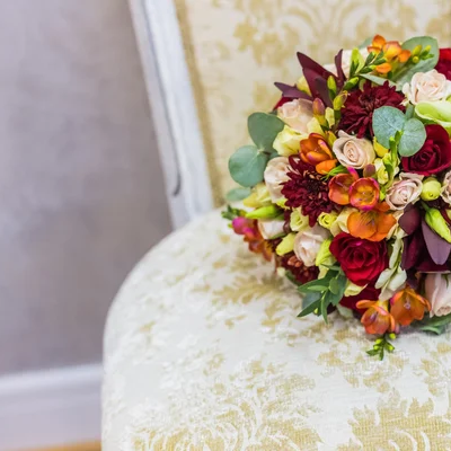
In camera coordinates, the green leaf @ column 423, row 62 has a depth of 79 centimetres.
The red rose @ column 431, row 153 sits 72 centimetres from the camera.
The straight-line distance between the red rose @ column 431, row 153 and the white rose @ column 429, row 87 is 6 centimetres.
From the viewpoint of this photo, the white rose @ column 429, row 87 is 74 centimetres away.
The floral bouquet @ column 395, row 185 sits 72 centimetres from the camera.
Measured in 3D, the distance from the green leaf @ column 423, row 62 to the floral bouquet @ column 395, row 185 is 14 centimetres.
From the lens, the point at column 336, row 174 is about 72 centimetres away.
